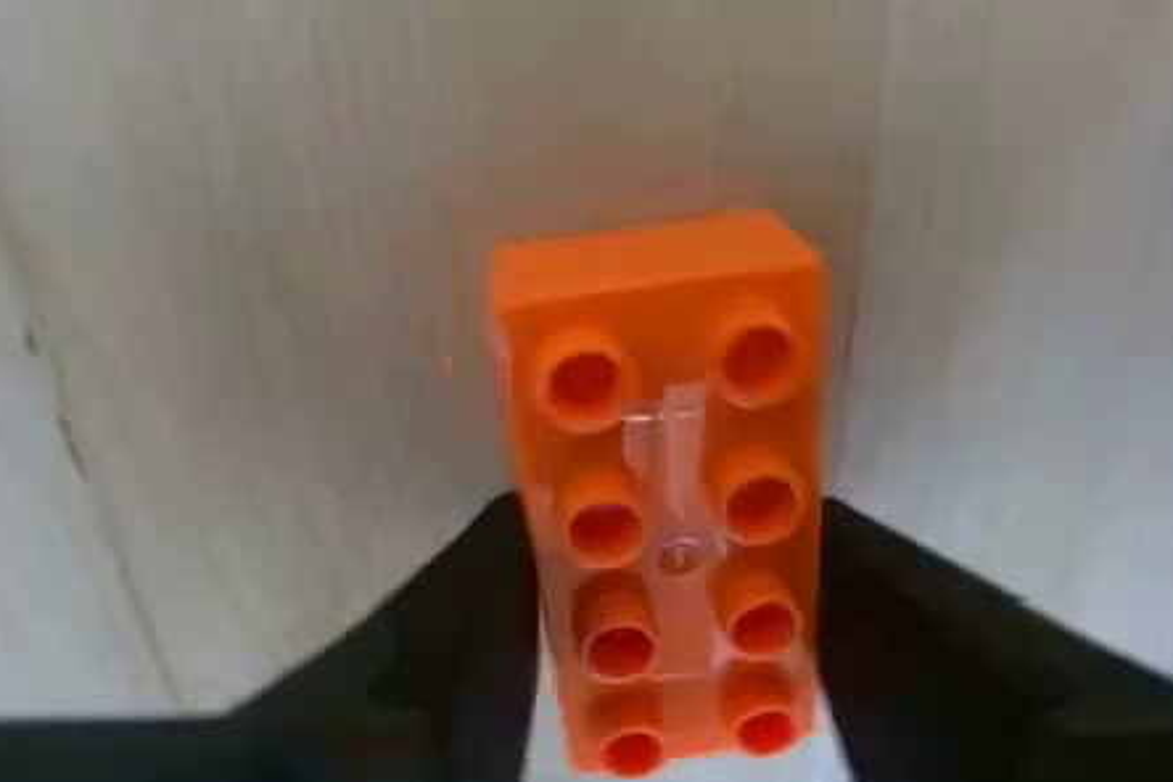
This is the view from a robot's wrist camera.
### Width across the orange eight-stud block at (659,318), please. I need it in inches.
~1 inch

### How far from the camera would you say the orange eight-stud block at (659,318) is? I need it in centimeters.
~8 centimeters

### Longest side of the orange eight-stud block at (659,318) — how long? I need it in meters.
~0.06 meters

